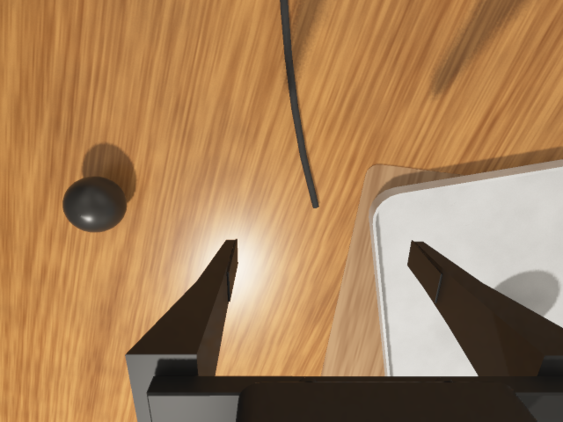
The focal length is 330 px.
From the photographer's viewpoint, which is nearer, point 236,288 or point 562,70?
point 562,70

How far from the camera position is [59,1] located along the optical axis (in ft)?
0.729

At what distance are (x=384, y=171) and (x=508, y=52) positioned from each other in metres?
0.111

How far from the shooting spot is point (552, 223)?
266mm

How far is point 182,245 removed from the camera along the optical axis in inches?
11.38

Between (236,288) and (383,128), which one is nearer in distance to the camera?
(383,128)

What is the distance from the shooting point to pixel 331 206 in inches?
10.67

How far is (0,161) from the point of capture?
265mm

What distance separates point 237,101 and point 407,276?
20.2 centimetres

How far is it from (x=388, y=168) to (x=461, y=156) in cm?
5.5

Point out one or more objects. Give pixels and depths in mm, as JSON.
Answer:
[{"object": "tray", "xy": [477, 238], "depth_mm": 273}, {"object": "ball", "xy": [94, 204], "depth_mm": 234}]

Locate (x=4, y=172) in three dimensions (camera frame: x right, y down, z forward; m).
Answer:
(-0.223, -0.031, 0.269)

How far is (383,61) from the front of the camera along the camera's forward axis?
0.753ft

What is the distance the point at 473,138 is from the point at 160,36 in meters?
0.235

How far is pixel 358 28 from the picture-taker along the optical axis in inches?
8.76

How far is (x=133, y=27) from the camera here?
0.743 ft

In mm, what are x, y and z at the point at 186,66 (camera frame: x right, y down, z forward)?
(-67, -102, 235)
